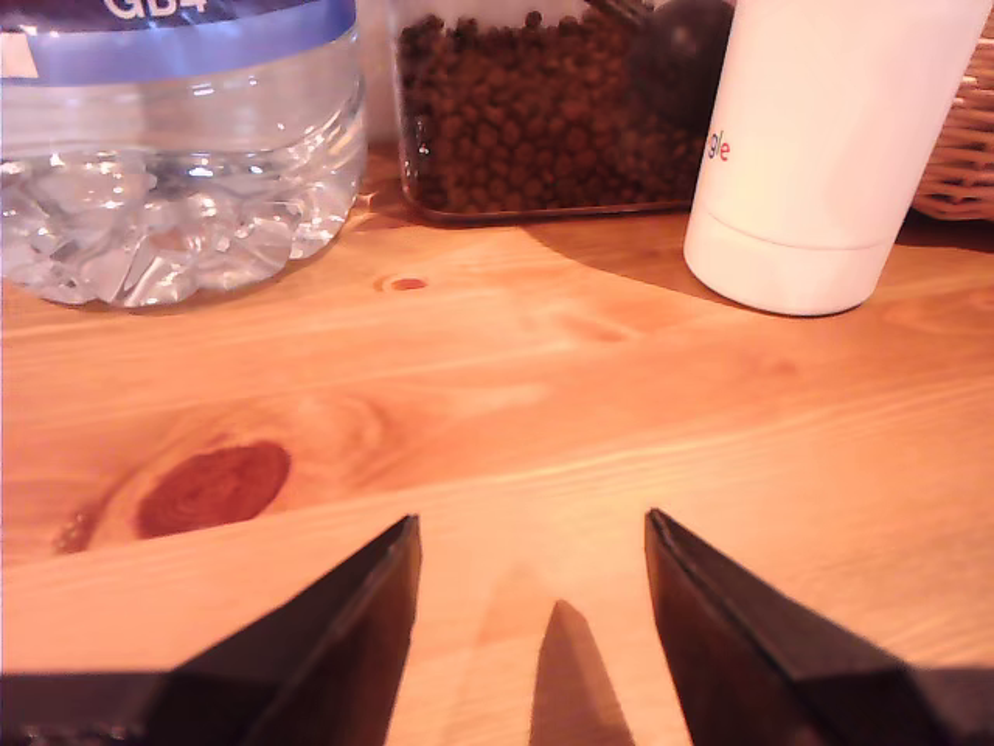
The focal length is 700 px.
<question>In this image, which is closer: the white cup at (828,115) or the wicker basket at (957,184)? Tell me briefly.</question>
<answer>The white cup, by the look of it.</answer>
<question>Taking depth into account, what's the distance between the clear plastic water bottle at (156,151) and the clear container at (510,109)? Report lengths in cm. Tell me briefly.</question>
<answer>12.2 centimeters or so.</answer>
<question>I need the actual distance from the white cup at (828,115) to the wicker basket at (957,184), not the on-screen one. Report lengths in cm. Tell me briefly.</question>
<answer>Around 10.5 centimeters.</answer>
